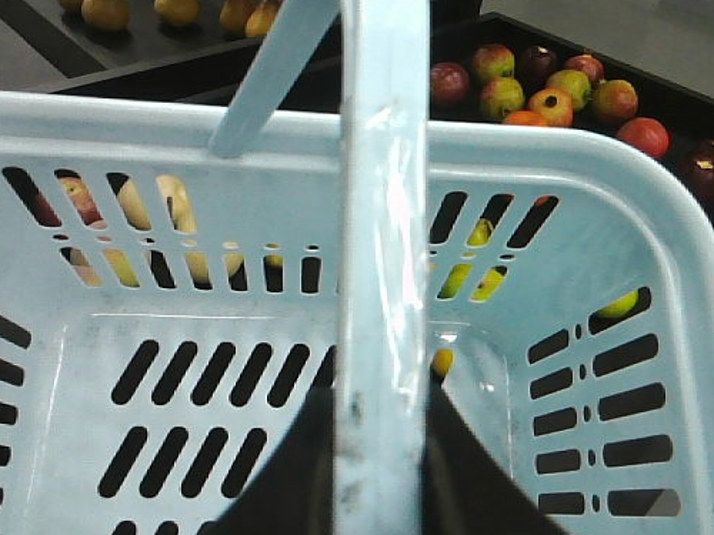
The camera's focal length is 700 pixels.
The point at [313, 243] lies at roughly 29.4 centimetres from the camera.
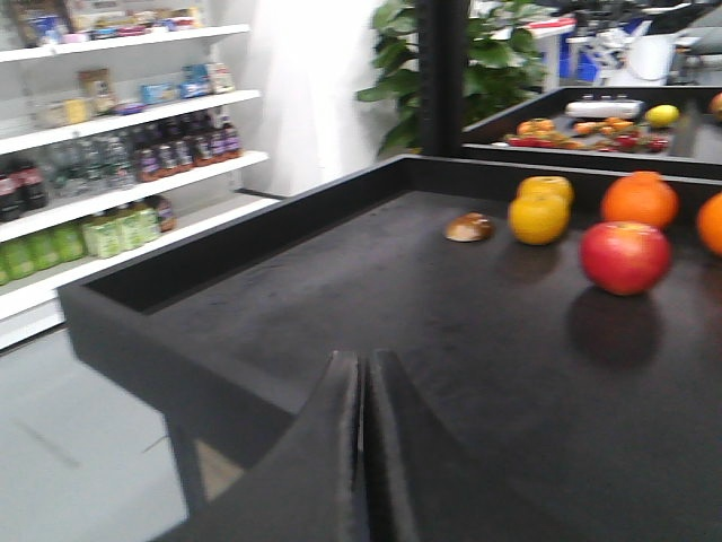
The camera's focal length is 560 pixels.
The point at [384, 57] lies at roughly 266.1 centimetres from the camera.
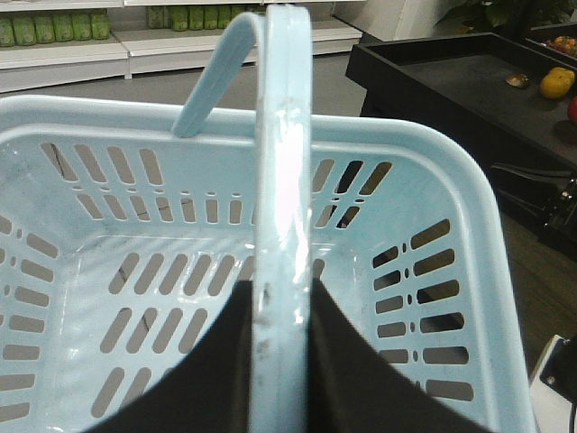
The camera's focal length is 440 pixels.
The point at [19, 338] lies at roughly 27.0 centimetres from the camera.
